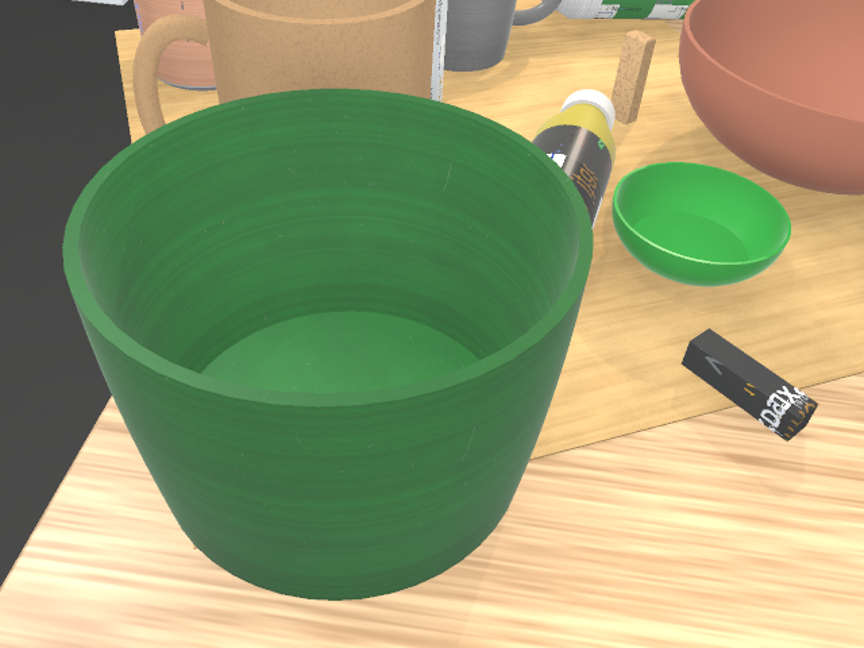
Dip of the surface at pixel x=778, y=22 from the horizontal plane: 70°
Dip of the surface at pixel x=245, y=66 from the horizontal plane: 89°
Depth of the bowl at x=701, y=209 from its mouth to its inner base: 2.2 centimeters
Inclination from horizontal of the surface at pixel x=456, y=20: 86°
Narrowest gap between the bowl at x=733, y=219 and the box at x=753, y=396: 2.7 centimeters
